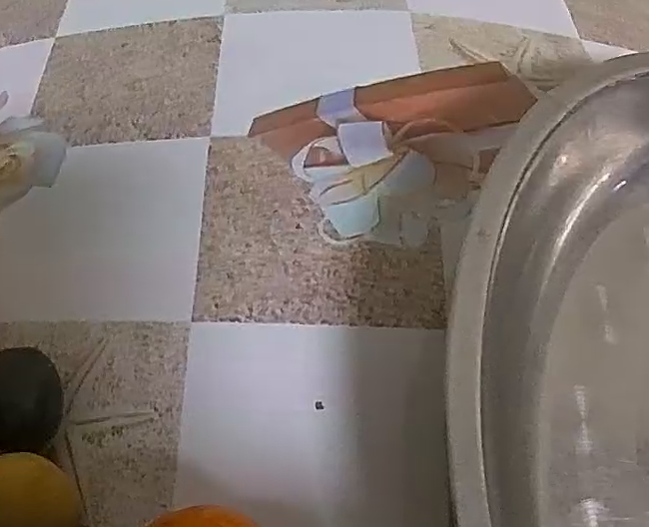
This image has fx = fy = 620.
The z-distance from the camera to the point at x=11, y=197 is 17.5 centimeters.
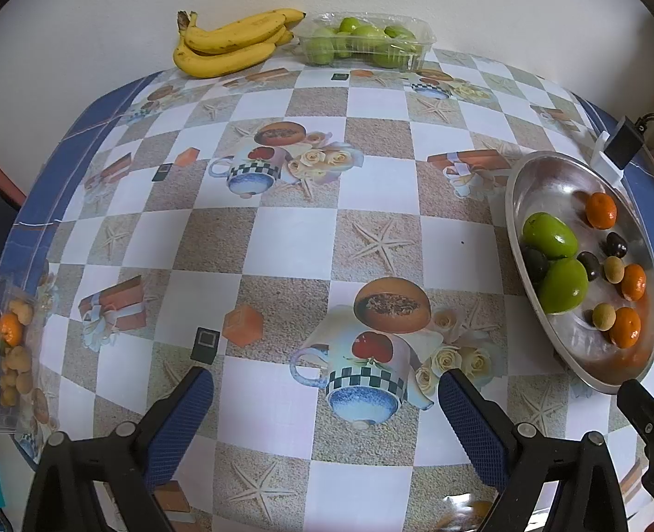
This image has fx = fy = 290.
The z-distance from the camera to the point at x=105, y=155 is 29.8 centimeters.
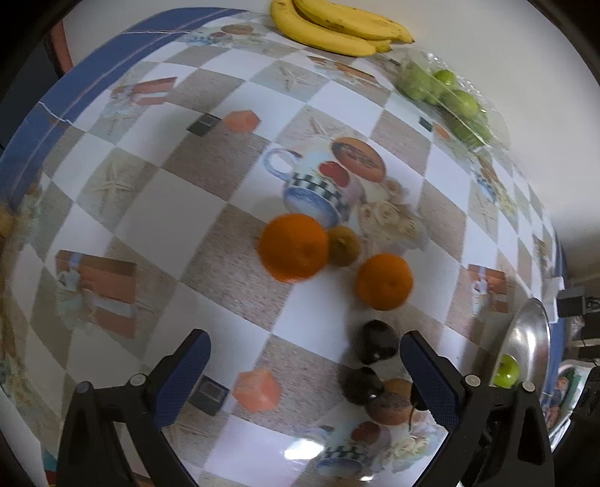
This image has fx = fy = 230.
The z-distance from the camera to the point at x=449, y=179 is 20.0 centimeters.
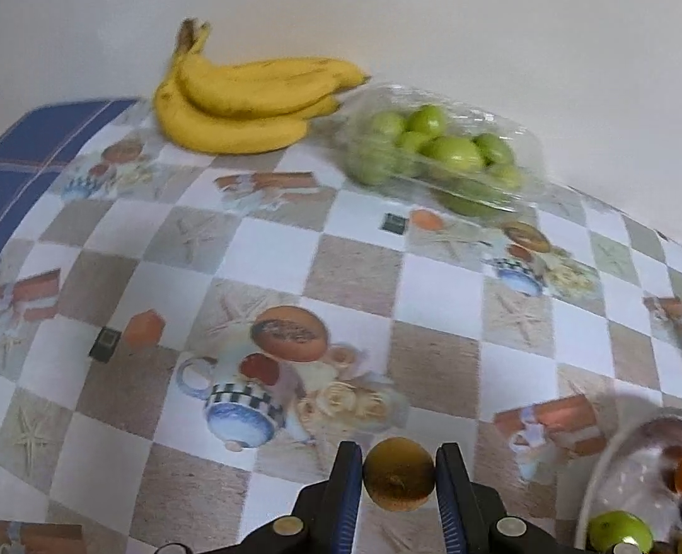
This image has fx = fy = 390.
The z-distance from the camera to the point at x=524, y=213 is 36.3 centimeters.
